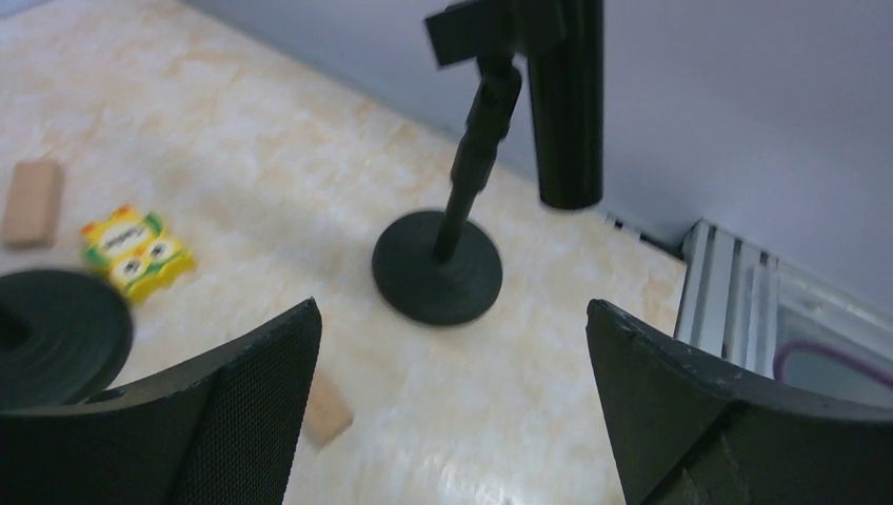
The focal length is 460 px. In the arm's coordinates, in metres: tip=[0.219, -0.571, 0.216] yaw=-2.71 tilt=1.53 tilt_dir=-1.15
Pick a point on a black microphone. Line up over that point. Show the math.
Black microphone: pixel (569, 105)
Where the gripper would land: (393, 456)
Error right in the image ≈ 0.050 m
Error up in the image ≈ 0.105 m
Image right, in the arm's axes = (cos(yaw), sin(yaw)) = (cos(-2.71), sin(-2.71)) = (-0.908, -0.418)
Image up, in the arm's axes = (-sin(yaw), cos(yaw)) = (0.418, -0.908)
Move = error right × image right + error up × image up = 0.050 × (-0.908, -0.418) + 0.105 × (0.418, -0.908) = (-0.002, -0.116) m
Target = tip + move = (0.219, -0.571) + (-0.002, -0.116) = (0.217, -0.687) m
Length of the move = √((-0.002)² + (-0.116)²) = 0.116 m
Lined up to begin with (within 0.02 m)? 0.116 ≥ 0.02, so no
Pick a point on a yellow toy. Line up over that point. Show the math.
Yellow toy: pixel (137, 249)
Where the gripper would land: (393, 456)
Error right in the image ≈ -0.194 m
Error up in the image ≈ 0.121 m
Image right, in the arm's axes = (cos(yaw), sin(yaw)) = (cos(-2.71), sin(-2.71)) = (-0.908, -0.418)
Image up, in the arm's axes = (-sin(yaw), cos(yaw)) = (0.418, -0.908)
Move = error right × image right + error up × image up = -0.194 × (-0.908, -0.418) + 0.121 × (0.418, -0.908) = (0.227, -0.029) m
Target = tip + move = (0.219, -0.571) + (0.227, -0.029) = (0.446, -0.600) m
Length of the move = √(0.227² + (-0.029)²) = 0.229 m
Lined up to begin with (within 0.02 m)? 0.229 ≥ 0.02, so no
